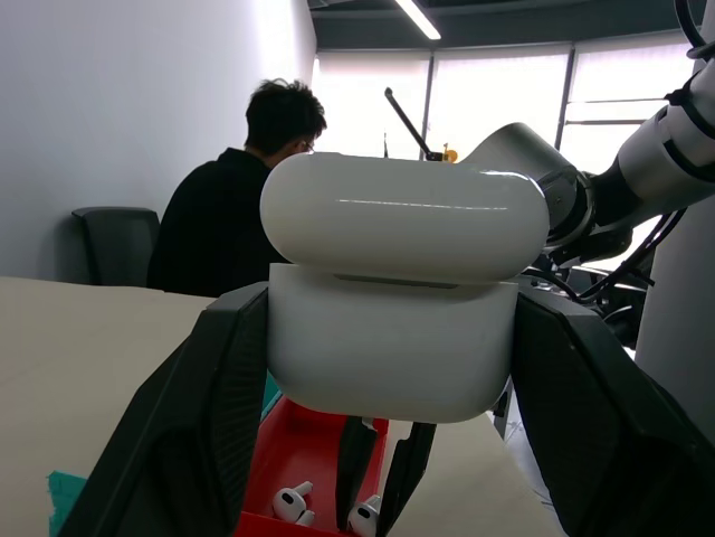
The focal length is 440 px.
### how far away is the spot at (527, 307) from the spot at (226, 305)
Answer in m. Just the number.
0.058

### Guess how far the spot at (661, 393) is from the lens. Answer in m. Just the number.
0.061

### Is the spot at (629, 243) nearer to the camera than the spot at (231, 465), or the other way round?
spot at (231, 465)

